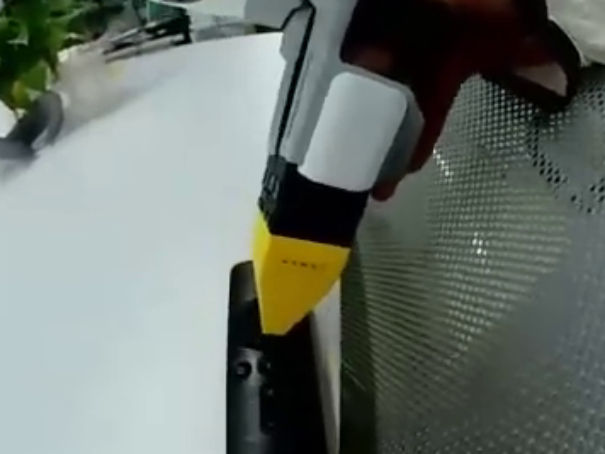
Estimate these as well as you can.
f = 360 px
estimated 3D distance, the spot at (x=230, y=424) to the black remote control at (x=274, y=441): 2 cm
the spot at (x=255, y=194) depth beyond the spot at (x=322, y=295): 14 cm
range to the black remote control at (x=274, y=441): 10 cm
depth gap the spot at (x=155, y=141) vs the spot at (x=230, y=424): 26 cm
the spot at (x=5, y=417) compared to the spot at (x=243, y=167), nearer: the spot at (x=5, y=417)
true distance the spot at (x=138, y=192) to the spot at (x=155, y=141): 12 cm
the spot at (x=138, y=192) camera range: 28 cm
